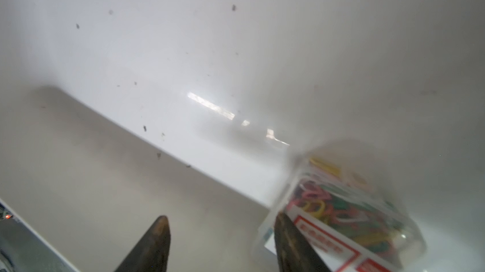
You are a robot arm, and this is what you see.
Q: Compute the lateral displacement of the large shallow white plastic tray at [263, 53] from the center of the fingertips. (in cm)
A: 2.0 cm right
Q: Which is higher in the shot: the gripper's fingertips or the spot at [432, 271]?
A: the gripper's fingertips
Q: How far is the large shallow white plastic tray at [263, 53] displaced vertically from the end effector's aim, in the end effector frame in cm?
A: 7.2 cm up
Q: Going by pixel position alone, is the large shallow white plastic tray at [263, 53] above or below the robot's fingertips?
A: above
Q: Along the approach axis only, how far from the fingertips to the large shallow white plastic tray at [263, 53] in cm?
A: 3.5 cm
